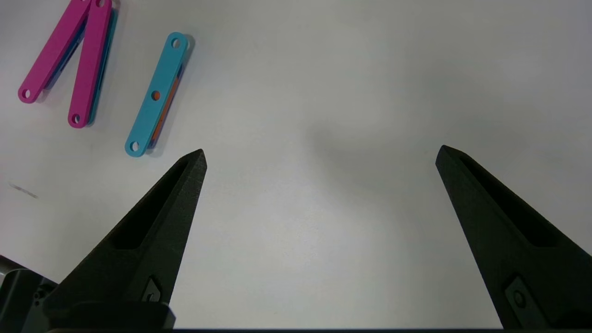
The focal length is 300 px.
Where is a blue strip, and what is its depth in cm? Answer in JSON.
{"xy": [173, 54], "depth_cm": 26.6}
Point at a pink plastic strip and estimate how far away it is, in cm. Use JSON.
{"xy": [62, 36], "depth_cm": 28.8}
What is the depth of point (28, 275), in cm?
38.9
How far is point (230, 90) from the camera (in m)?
0.27
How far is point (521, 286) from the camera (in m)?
0.07
